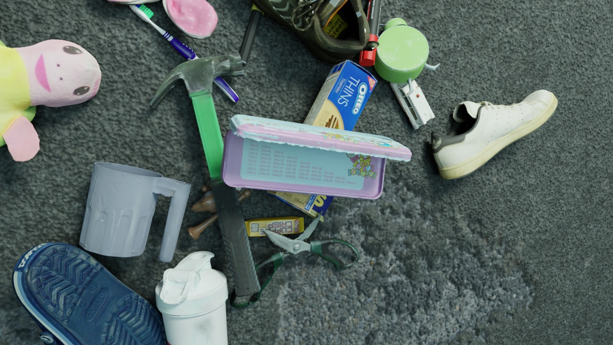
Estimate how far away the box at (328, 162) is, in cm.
51.7
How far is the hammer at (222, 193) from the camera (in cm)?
58.6
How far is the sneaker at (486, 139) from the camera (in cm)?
74.8
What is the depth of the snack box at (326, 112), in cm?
59.8
